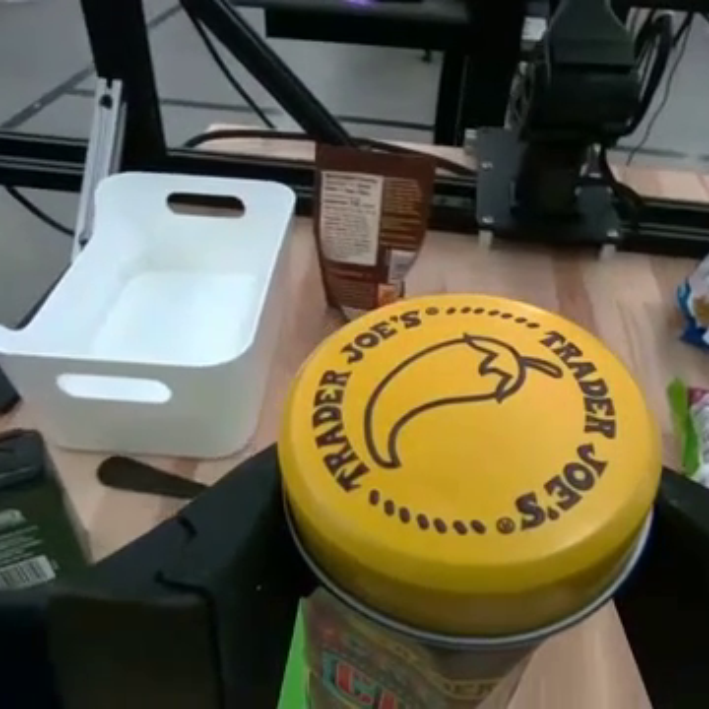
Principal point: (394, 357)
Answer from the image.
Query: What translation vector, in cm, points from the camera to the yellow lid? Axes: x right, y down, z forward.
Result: (0.9, 1.0, 7.6)
